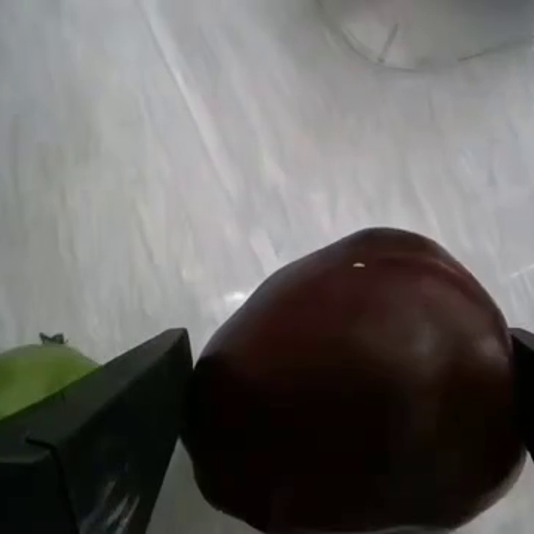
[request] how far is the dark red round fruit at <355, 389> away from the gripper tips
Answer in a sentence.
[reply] The gap between the jaw tips and the dark red round fruit at <355, 389> is about 2.3 centimeters.
